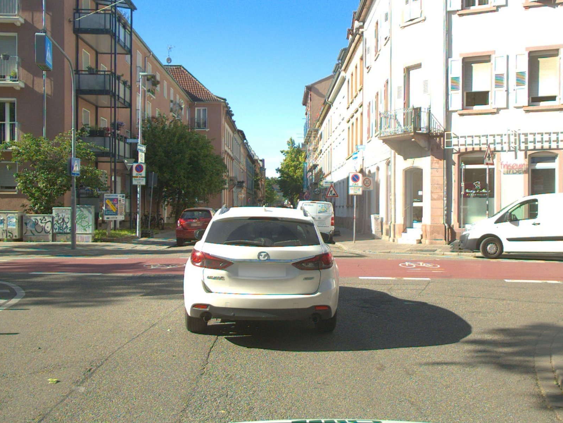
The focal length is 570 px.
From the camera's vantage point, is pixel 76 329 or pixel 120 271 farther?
pixel 120 271

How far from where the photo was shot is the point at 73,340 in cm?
640

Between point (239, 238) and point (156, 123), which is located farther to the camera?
point (156, 123)

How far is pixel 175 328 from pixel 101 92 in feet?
77.4

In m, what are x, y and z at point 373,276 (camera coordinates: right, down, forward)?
(1.95, 1.31, 11.99)

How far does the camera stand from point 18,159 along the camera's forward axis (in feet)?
75.9

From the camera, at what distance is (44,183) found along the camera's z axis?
22408mm

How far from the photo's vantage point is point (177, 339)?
5.93 m

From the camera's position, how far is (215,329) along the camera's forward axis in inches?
258

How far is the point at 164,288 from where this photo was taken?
10274mm

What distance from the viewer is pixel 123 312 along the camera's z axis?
8.03m

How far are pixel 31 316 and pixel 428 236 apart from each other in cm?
1773

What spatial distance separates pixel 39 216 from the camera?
22923 millimetres

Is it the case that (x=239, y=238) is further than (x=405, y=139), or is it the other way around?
(x=405, y=139)

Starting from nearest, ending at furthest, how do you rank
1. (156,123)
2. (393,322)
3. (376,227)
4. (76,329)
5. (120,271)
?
(76,329)
(393,322)
(120,271)
(376,227)
(156,123)

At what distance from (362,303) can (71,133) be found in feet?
63.5

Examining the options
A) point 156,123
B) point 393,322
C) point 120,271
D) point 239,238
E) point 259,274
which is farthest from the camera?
point 156,123

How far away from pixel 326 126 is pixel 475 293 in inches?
2070

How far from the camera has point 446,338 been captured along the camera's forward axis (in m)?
6.62

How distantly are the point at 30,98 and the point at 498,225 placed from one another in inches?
832

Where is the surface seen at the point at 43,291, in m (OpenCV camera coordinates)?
(-3.98, 1.28, 9.72)

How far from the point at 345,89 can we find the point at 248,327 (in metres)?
38.6

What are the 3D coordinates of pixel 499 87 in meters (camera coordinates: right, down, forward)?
(8.42, -4.56, 21.58)
